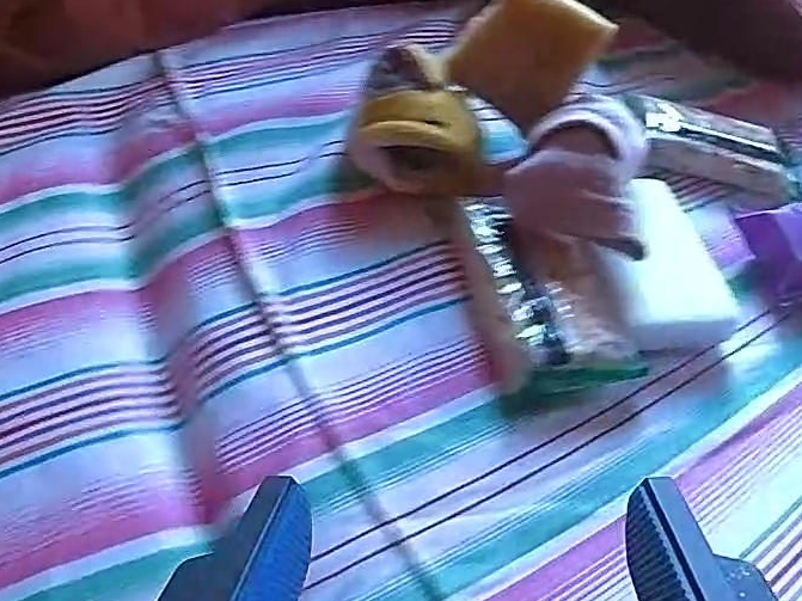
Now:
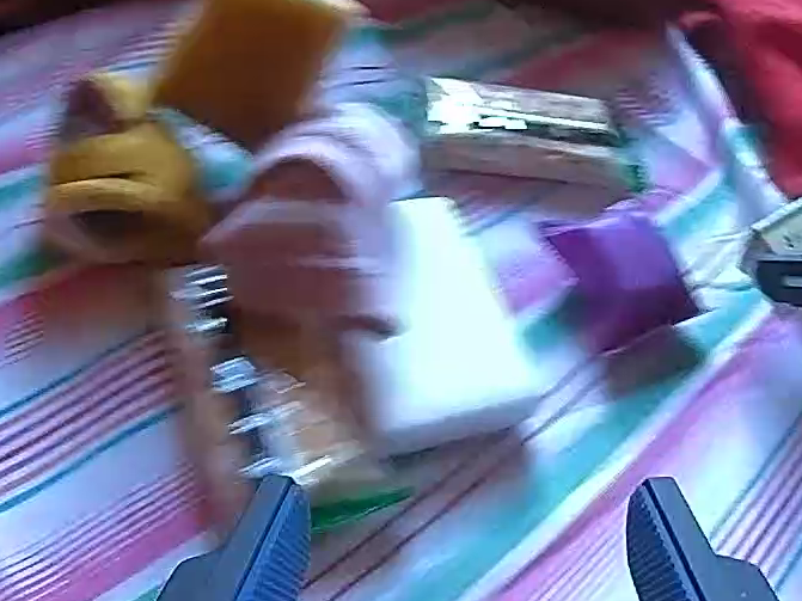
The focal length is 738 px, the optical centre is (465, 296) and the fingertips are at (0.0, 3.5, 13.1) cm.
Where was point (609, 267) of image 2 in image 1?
[786, 242]
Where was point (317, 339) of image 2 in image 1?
[581, 258]
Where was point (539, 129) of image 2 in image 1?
[728, 143]
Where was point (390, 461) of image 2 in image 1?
[635, 348]
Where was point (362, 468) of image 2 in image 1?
[616, 350]
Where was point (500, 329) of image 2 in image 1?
[711, 272]
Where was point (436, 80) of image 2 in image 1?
[649, 98]
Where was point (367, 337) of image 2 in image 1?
[623, 257]
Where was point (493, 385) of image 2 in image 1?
[707, 308]
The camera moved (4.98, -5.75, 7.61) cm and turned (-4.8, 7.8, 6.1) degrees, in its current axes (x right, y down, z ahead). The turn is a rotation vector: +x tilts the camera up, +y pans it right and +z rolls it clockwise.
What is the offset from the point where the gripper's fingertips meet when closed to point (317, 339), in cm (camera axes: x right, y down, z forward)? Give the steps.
In image 1: (581, 258)
Lens distortion: small
With the camera's turn undone = (581, 258) rotated by (4.8, -7.8, -6.1) degrees = (472, 190)
Shift in x = 472 − 317 = 155 px
Pixels from centre = 472 − 465 = 7 px
Depth = (focal length × move right − pixels from centre × move ahead) ÷ shift = (738 × 4.98 − 7 × 7.61) ÷ 155 = (3675.24 − 53.27) ÷ 155 = 3621.97 ÷ 155 = 23.4 cm
Right of the camera = (x − centre x) × depth ÷ focal length = (317 − 465) × 23.4 ÷ 738 = -4.7 cm
Down from the camera = (y − centre y) × depth ÷ focal length = (339 − 296) × 23.4 ÷ 738 = 1.4 cm
Offset = (right, down, depth) − fingertips = (-4.7, 1.4, 23.4) − (0.0, 3.5, 13.1) = (-4.7, -2.1, 10.3) cm
Would closing now pinch that exact spot? no
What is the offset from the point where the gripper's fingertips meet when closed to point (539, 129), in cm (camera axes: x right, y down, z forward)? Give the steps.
In image 1: (728, 143)
Lens distortion: too large to triangulate
Depth by eye ≈ 32.8 cm
Right of the camera ≈ 3.4 cm
Down from the camera ≈ -7.6 cm
Offset = (right, down, depth) − fingertips = (3.4, -7.6, 32.8) − (0.0, 3.5, 13.1) = (3.4, -11.1, 19.7) cm
Would closing now pinch that exact spot? no
